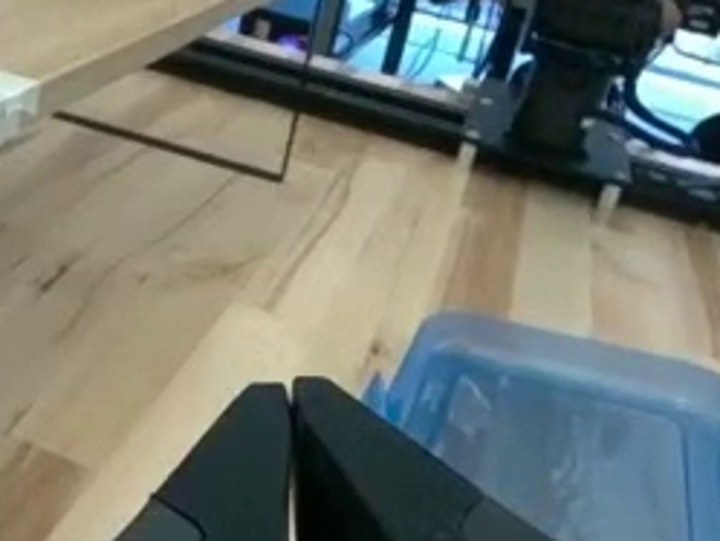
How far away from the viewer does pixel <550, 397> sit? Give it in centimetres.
45.0
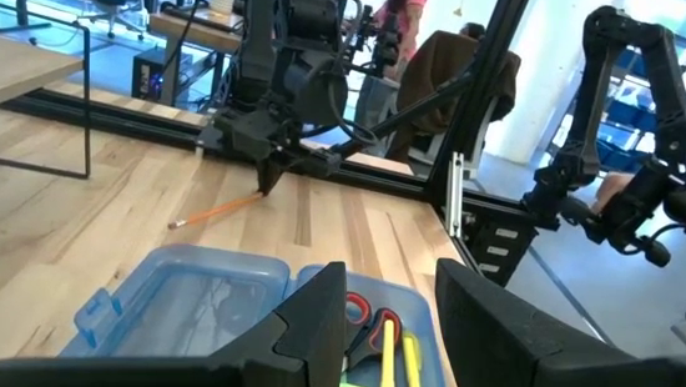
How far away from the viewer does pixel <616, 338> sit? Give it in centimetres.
211.7
